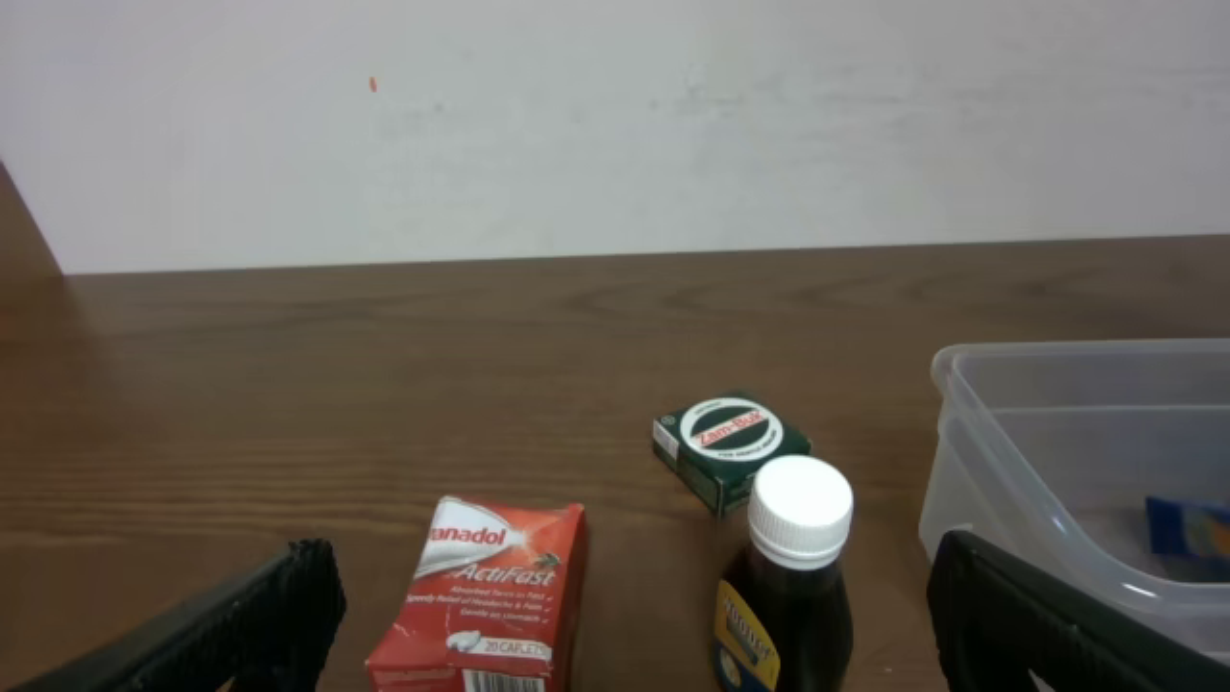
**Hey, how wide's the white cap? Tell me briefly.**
0.028 metres

